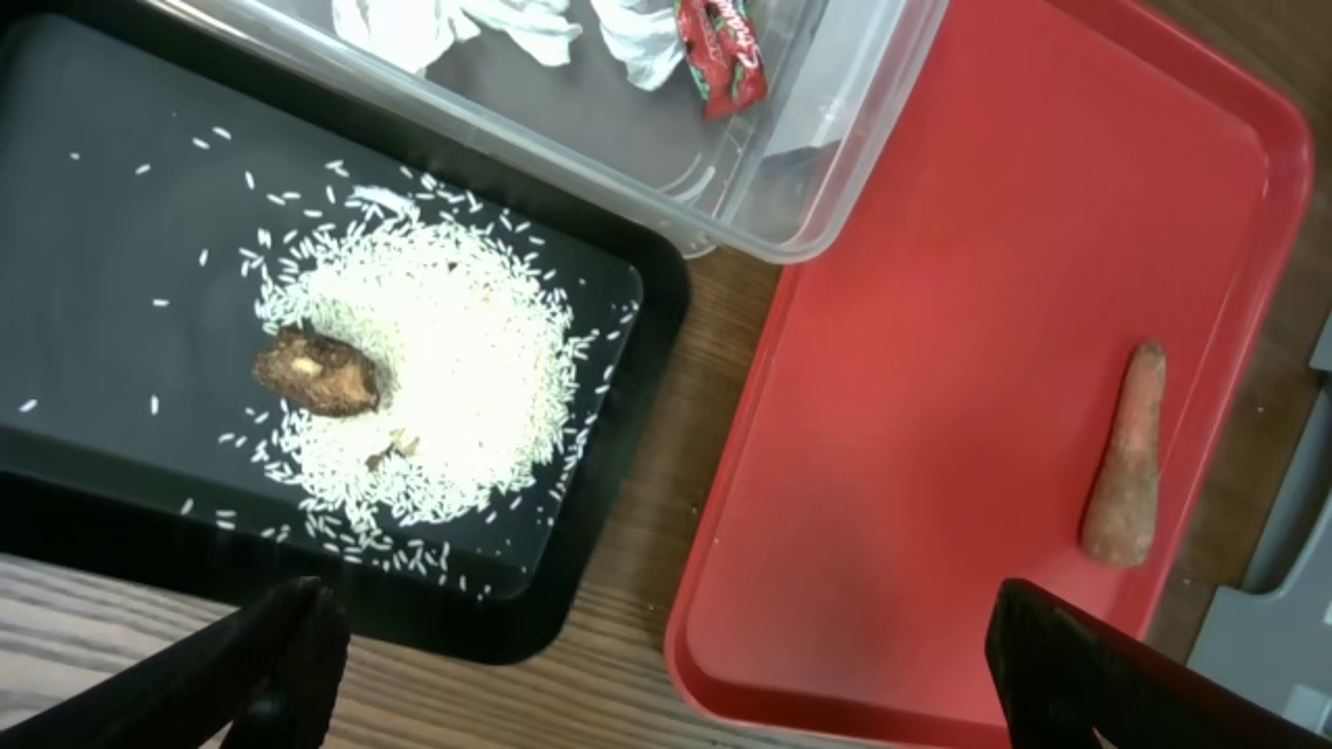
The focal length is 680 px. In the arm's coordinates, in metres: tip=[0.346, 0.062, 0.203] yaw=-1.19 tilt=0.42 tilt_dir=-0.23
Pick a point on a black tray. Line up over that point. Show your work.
Black tray: pixel (121, 84)
Spot straight below the gripper: (543, 399)
Gap right in the image ≈ -0.151 m
Gap up in the image ≈ 0.120 m
Image right, in the arm's axes = (cos(yaw), sin(yaw)) = (cos(-1.19), sin(-1.19)) = (0.372, -0.928)
Image up, in the arm's axes = (-sin(yaw), cos(yaw)) = (0.928, 0.372)
Move = gap right * image right + gap up * image up = -0.151 * (0.372, -0.928) + 0.120 * (0.928, 0.372) = (0.055, 0.185) m
New position = tip + move = (0.346, 0.062) + (0.055, 0.185) = (0.401, 0.247) m
Distance to move = sqrt(0.055^2 + 0.185^2) = 0.193 m
Lined up before moving (within 0.02 m)? 0.193 >= 0.02, so no
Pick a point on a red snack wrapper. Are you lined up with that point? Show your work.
Red snack wrapper: pixel (729, 30)
Spot straight below the gripper: (543, 399)
Gap right in the image ≈ 0.071 m
Gap up in the image ≈ 0.151 m
Image right, in the arm's axes = (cos(yaw), sin(yaw)) = (cos(-1.19), sin(-1.19)) = (0.372, -0.928)
Image up, in the arm's axes = (-sin(yaw), cos(yaw)) = (0.928, 0.372)
Move = gap right * image right + gap up * image up = 0.071 * (0.372, -0.928) + 0.151 * (0.928, 0.372) = (0.167, -0.010) m
New position = tip + move = (0.346, 0.062) + (0.167, -0.010) = (0.513, 0.052) m
Distance to move = sqrt(0.167^2 + (-0.010)^2) = 0.167 m
Lined up (within 0.02 m)? 0.167 >= 0.02, so no
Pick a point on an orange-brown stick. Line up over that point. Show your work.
Orange-brown stick: pixel (1116, 523)
Spot straight below the gripper: (543, 399)
Gap right in the image ≈ 0.310 m
Gap up in the image ≈ -0.076 m
Image right, in the arm's axes = (cos(yaw), sin(yaw)) = (cos(-1.19), sin(-1.19)) = (0.372, -0.928)
Image up, in the arm's axes = (-sin(yaw), cos(yaw)) = (0.928, 0.372)
Move = gap right * image right + gap up * image up = 0.310 * (0.372, -0.928) + (-0.076) * (0.928, 0.372) = (0.045, -0.316) m
New position = tip + move = (0.346, 0.062) + (0.045, -0.316) = (0.391, -0.254) m
Distance to move = sqrt(0.045^2 + (-0.316)^2) = 0.319 m
Lined up before moving (within 0.02 m)? 0.319 >= 0.02, so no
